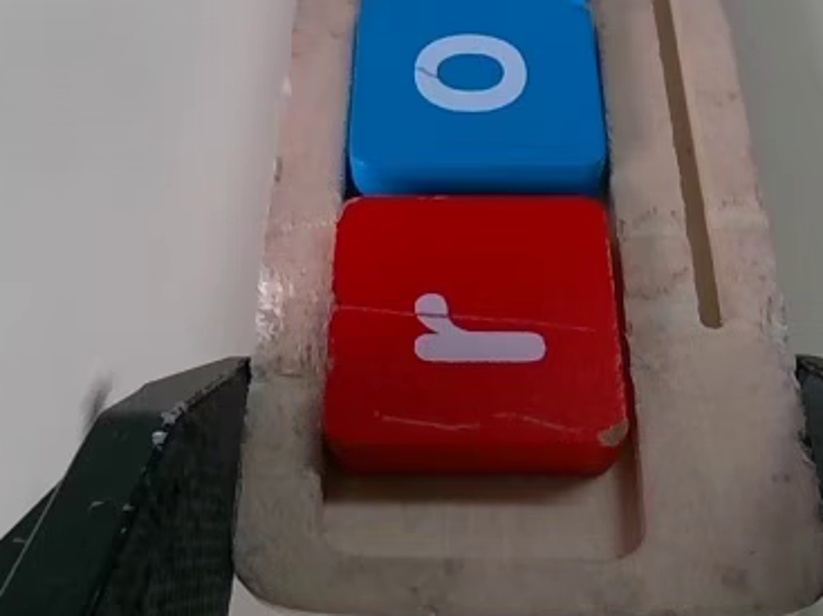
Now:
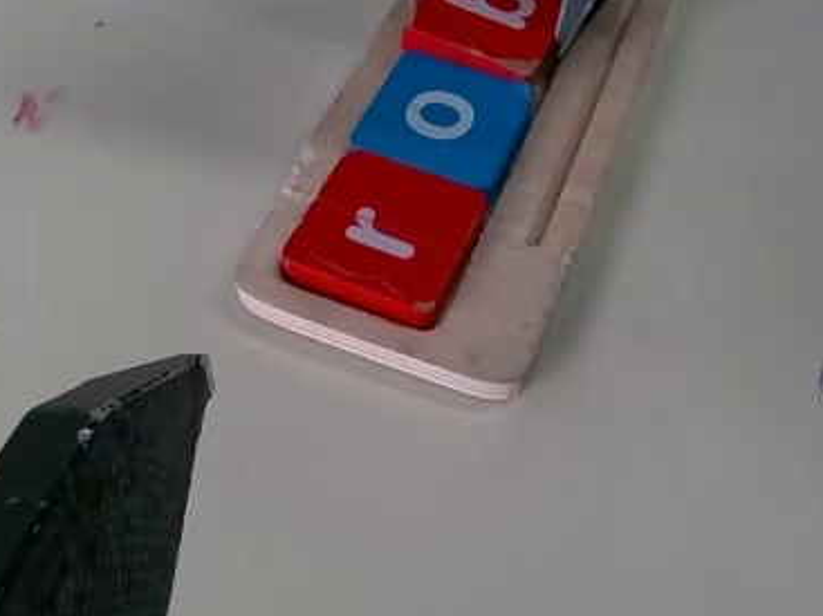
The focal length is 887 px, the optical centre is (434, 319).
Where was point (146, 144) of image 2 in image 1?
out of view
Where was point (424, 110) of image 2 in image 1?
moved
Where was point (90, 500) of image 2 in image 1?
on the gripper
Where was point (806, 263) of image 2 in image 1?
out of view
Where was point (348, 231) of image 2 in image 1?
moved
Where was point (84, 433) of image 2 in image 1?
on the gripper
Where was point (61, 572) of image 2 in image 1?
on the gripper
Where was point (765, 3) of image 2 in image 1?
out of view
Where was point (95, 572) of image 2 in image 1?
on the gripper
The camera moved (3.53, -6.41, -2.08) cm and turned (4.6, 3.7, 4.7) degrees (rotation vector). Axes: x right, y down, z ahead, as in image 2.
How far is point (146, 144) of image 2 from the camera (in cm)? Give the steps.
Match in image 1: out of view, so can't triangulate
Depth ≈ 19.6 cm
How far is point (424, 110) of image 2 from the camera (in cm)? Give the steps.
Match in image 1: it moved, so can't triangulate
Depth ≈ 19.2 cm
